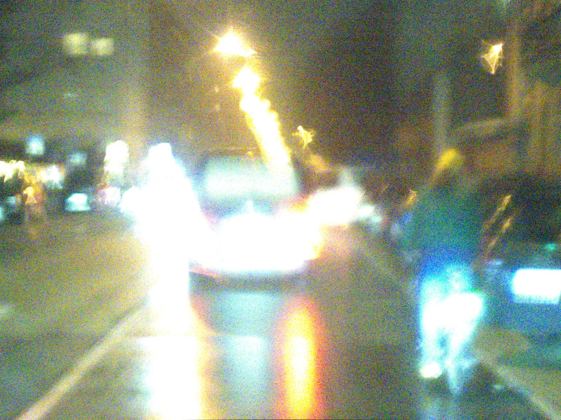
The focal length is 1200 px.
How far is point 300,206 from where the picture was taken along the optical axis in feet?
56.3

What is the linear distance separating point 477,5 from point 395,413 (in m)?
51.2

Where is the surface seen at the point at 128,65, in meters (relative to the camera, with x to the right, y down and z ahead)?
(-9.78, -9.22, 77.20)

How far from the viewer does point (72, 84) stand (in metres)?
76.6

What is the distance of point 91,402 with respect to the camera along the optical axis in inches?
325

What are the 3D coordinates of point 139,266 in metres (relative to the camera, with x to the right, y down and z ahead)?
(-2.44, 0.97, 20.84)

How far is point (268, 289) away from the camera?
1703 centimetres

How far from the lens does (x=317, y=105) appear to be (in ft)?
203

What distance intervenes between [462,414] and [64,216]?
42654mm

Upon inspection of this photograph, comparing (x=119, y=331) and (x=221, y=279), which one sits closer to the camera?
(x=119, y=331)

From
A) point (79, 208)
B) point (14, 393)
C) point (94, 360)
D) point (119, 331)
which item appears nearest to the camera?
point (14, 393)

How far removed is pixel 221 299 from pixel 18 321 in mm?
4814

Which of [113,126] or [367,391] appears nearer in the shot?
[367,391]

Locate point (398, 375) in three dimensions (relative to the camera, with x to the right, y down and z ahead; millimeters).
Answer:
(898, 1252, 9130)

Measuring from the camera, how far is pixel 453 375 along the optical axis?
8.86 metres

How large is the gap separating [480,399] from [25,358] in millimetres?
4069

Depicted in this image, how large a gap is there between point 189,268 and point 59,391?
8807 mm

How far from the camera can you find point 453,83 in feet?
228

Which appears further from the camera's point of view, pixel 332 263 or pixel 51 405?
pixel 332 263

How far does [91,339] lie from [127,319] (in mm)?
2135

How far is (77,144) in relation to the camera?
6523 centimetres

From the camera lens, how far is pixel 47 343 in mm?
10956

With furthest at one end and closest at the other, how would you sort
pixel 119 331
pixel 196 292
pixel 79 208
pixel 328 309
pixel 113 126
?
pixel 113 126 → pixel 79 208 → pixel 196 292 → pixel 328 309 → pixel 119 331
